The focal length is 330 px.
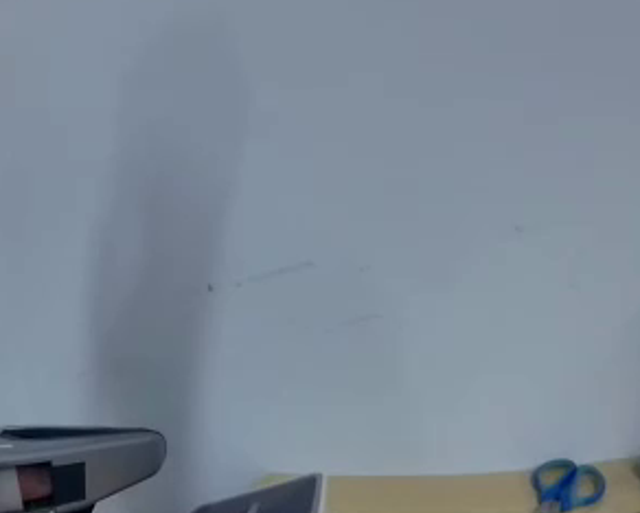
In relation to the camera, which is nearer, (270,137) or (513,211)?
(513,211)

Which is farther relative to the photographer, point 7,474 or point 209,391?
point 209,391

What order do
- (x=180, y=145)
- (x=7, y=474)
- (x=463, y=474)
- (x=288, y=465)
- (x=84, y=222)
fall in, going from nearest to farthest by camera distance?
(x=7, y=474) < (x=463, y=474) < (x=288, y=465) < (x=180, y=145) < (x=84, y=222)

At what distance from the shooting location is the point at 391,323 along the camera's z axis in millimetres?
324

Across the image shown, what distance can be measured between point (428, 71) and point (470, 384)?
1.015 ft

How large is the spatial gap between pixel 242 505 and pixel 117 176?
1.413 ft

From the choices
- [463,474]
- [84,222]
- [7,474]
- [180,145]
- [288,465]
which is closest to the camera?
[7,474]

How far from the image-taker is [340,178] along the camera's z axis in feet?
1.122

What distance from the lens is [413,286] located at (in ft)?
1.052

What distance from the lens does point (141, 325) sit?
39.9 cm

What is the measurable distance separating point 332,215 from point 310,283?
72 millimetres

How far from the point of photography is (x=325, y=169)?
0.346 meters

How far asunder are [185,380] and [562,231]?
45.0 centimetres

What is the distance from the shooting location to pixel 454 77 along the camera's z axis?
1.046 ft

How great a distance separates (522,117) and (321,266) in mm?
245

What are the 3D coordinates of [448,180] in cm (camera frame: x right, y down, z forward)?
(12.0, -7.4, 31.8)

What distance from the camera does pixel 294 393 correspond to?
1.131ft

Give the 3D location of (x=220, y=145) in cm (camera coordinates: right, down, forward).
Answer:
(-11.0, -12.9, 37.6)

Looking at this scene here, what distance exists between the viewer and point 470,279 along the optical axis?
30.8 cm

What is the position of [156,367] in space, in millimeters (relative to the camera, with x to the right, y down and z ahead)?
(-219, 140, 392)

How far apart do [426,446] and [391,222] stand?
23.4 centimetres

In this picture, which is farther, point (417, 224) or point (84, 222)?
point (84, 222)

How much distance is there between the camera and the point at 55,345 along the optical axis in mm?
446
